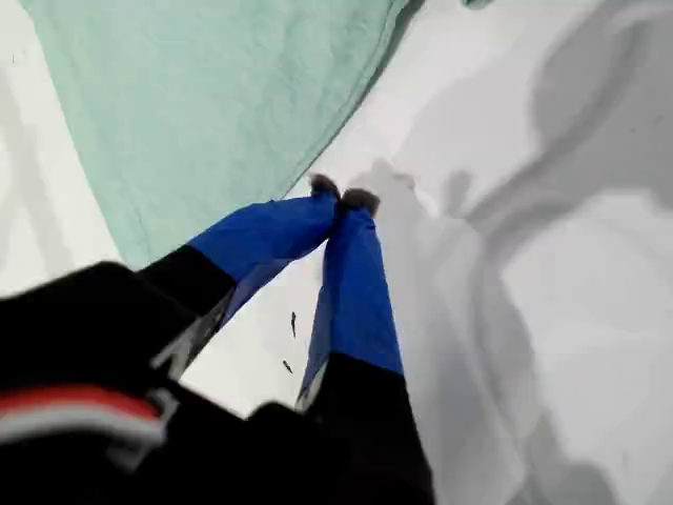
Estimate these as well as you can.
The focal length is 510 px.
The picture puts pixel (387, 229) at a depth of 20.8 centimetres.
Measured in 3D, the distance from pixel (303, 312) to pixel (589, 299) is 12.9 centimetres.
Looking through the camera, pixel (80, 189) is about 39.7 centimetres away.
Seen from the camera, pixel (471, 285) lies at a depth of 18.8 centimetres.
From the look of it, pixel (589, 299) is 16.4 centimetres from the camera.
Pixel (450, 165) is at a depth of 18.8 centimetres.
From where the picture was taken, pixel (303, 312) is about 25.0 centimetres away.
